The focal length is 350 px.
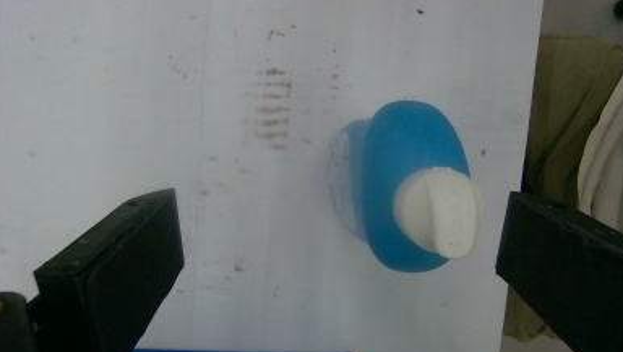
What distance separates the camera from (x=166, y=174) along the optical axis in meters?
0.313

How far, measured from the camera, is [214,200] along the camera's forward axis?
317 millimetres

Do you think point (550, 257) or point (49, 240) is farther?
point (49, 240)

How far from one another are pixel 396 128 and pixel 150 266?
0.398 feet

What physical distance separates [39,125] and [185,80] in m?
0.135

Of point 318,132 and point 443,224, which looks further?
point 318,132

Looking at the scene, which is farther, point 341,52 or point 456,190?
point 341,52

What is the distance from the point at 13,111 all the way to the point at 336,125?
0.285m

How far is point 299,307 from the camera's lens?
1.072 feet

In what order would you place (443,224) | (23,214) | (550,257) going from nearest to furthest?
(550,257) < (443,224) < (23,214)

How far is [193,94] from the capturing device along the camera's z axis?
310mm

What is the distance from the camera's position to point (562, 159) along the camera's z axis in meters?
0.452

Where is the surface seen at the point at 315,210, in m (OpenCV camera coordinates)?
(0.004, 0.031, 0.322)

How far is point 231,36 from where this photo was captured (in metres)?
0.310

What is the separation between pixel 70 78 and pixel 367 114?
0.264 metres

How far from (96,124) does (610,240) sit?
34.9 cm

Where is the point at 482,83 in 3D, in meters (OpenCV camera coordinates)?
(0.157, -0.085, 0.326)

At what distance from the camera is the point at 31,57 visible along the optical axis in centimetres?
30.0

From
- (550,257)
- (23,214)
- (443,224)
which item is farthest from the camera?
(23,214)

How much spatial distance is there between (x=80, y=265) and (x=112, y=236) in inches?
0.42

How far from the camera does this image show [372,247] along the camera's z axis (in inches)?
6.62

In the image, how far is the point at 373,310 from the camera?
331 millimetres

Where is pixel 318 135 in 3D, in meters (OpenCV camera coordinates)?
(0.006, -0.036, 0.319)
